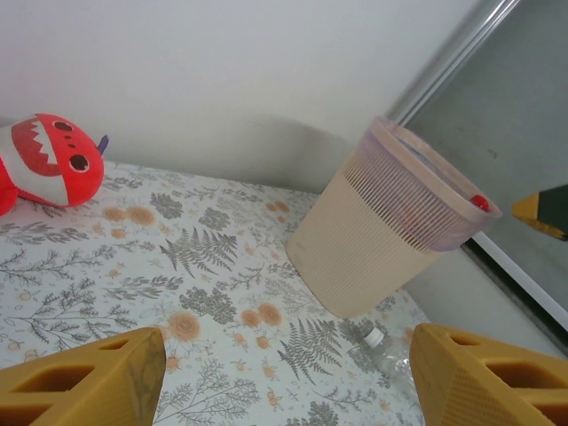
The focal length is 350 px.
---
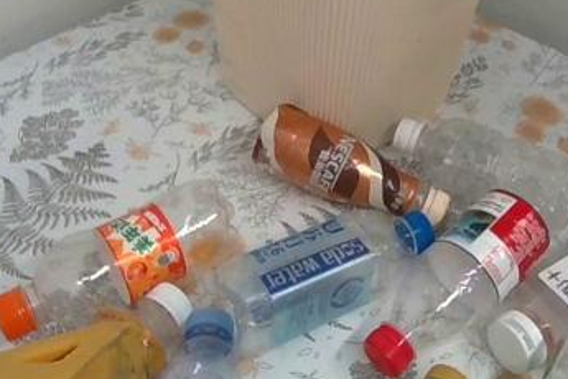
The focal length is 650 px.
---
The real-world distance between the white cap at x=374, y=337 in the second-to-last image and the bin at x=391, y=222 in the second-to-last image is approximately 8.0 inches.
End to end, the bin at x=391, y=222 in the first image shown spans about 14.7 inches.
